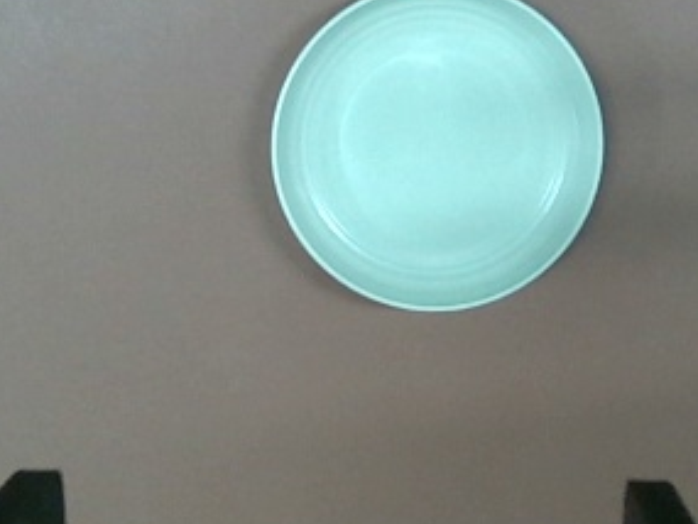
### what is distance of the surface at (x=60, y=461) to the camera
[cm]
Approximately 60.3 centimeters.

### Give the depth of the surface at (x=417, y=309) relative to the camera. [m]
Approximately 0.538 meters.

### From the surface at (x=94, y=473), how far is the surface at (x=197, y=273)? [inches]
Approximately 5.5 inches.

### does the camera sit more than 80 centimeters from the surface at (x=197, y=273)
No.

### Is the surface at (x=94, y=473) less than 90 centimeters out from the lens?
Yes.

